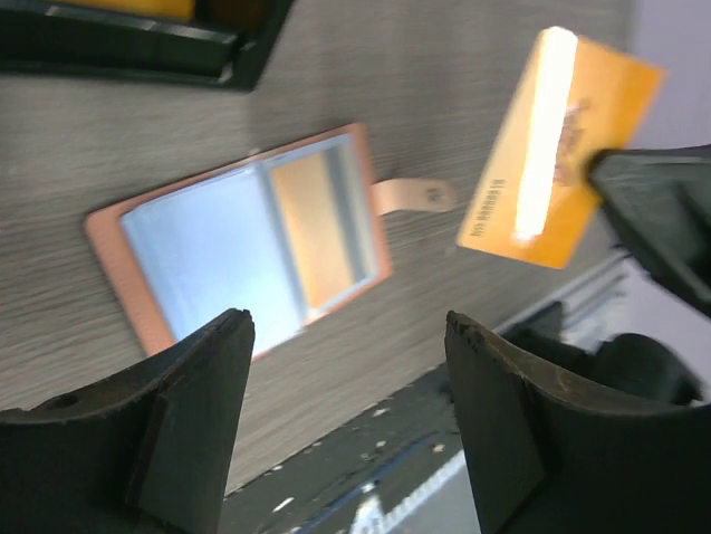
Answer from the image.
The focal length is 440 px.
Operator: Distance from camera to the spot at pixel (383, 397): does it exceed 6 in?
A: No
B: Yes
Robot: B
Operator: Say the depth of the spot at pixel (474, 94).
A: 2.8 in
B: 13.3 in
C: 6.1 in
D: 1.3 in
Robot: B
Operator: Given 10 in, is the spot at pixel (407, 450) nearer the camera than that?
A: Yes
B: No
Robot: B
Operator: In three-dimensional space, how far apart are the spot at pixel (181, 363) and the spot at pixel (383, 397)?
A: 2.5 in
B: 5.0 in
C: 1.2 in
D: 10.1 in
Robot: D
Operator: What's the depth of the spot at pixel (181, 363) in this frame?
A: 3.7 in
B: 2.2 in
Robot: A
